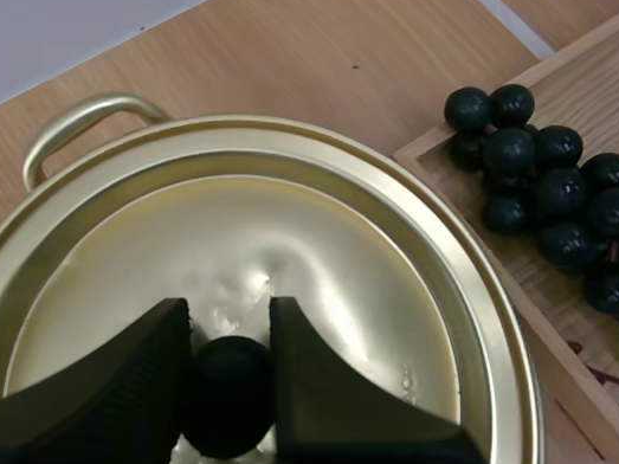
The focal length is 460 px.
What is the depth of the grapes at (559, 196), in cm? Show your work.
Actual span ≈ 2.1 cm
Edges: (555, 168), (563, 217)
Span in the image = √((563 - 555)² + (217 - 168)²) = 50 px
Distance = focal length · actual span / span in the image = 460 · 2.1 / 50 = 19.3 cm
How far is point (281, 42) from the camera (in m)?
0.269
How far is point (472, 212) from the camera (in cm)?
22.5
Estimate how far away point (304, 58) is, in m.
0.265
